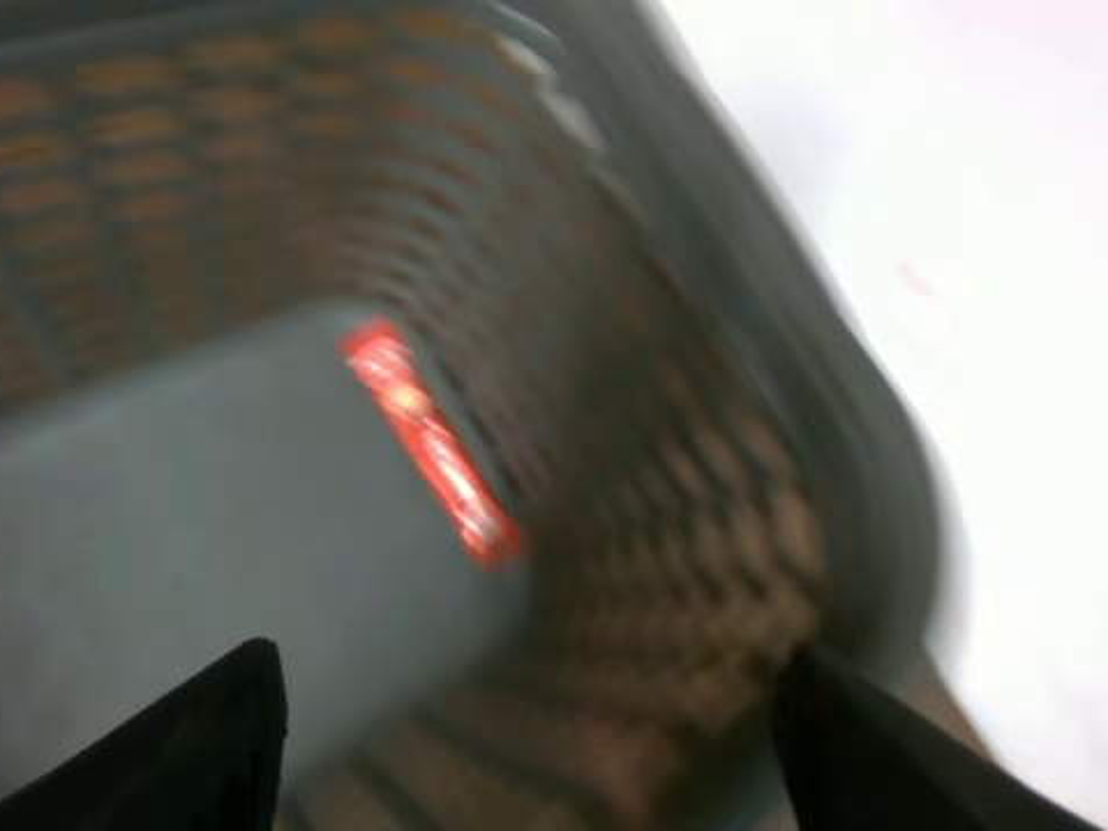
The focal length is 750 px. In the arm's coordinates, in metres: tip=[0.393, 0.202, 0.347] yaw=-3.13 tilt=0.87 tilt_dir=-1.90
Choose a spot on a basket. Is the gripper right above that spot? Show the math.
Basket: at (95, 181)
Spot straight below the gripper: (282, 684)
Error right in the image ~ -0.094 m
Error up in the image ~ 0.157 m
Image right, in the arm's axes = (cos(yaw), sin(yaw)) = (cos(-3.13), sin(-3.13)) = (-1.000, -0.012)
Image up, in the arm's axes = (-sin(yaw), cos(yaw)) = (0.012, -1.000)
Move = error right * image right + error up * image up = -0.094 * (-1.000, -0.012) + 0.157 * (0.012, -1.000) = (0.096, -0.156) m
Goal = tip + move = (0.393, 0.202) + (0.096, -0.156) = (0.489, 0.046) m
Distance to move = sqrt(0.096**2 + (-0.156)**2) = 0.183 m
Lined up (within 0.02 m)? 0.183 >= 0.02, so no
